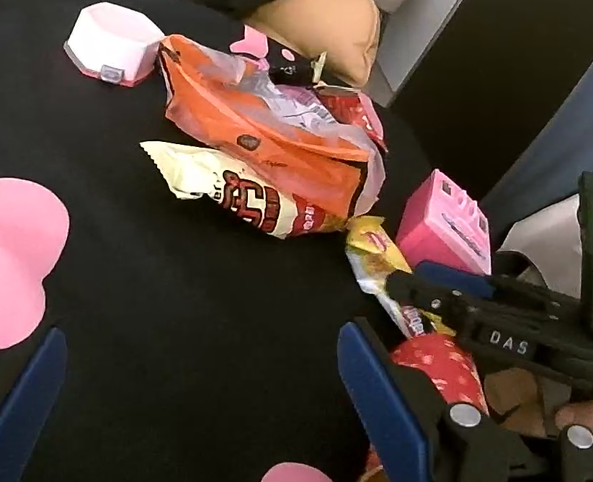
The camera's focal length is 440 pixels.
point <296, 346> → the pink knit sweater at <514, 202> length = Pink knit sweater not found.
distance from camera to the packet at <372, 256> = 28.1 cm.
